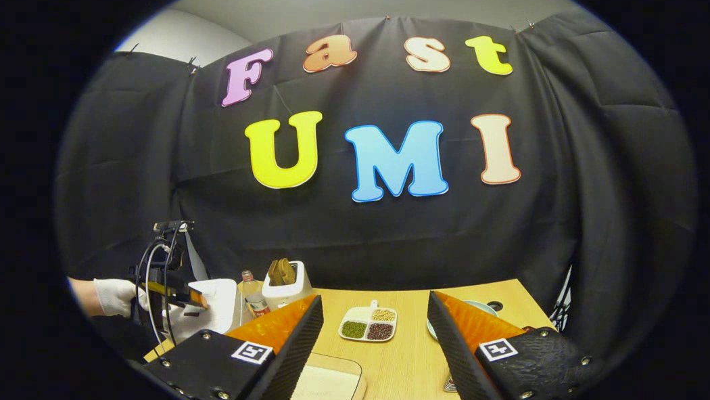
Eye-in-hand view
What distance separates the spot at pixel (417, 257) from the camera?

Estimated at 0.757 metres.

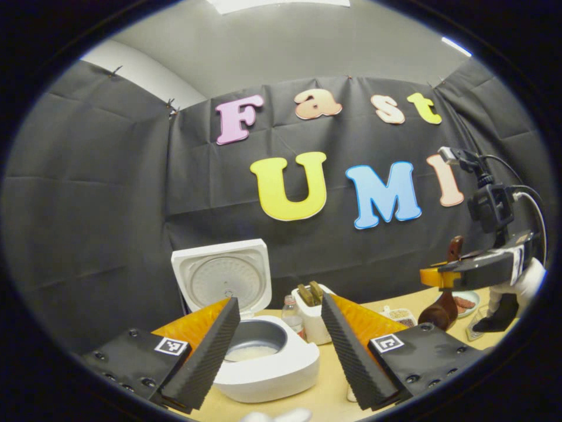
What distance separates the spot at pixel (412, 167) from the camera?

Estimated at 0.761 metres.

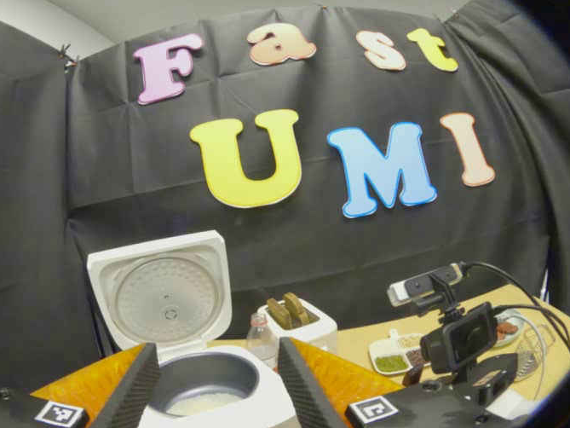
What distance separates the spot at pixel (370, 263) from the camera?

Estimated at 0.879 metres.

